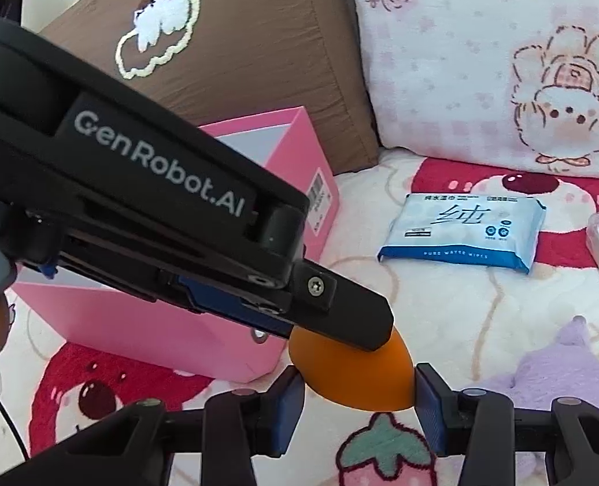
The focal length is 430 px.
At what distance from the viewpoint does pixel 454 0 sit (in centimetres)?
30.4

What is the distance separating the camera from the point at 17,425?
0.364 meters

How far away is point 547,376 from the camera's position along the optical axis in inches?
7.63

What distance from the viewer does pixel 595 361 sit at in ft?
0.625

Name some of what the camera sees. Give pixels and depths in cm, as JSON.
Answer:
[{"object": "brown cushion", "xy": [221, 10], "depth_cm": 38.3}]

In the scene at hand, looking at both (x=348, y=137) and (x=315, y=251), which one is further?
(x=348, y=137)

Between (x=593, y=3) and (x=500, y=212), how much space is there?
198mm

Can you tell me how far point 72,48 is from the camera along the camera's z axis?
1.740ft

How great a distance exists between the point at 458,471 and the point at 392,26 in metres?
0.356

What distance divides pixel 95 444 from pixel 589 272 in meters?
0.318

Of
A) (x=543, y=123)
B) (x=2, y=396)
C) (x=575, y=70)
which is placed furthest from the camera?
(x=2, y=396)

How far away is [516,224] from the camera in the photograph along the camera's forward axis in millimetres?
293

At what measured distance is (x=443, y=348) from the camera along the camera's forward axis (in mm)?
269

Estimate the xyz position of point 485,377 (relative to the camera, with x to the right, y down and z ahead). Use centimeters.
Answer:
(11.5, 8.4, 24.1)

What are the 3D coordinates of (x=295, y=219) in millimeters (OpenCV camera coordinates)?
(-1, -4, 83)

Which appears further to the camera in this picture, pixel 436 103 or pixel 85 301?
pixel 436 103

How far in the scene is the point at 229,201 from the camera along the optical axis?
0.247 feet

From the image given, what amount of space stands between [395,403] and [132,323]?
0.223 metres
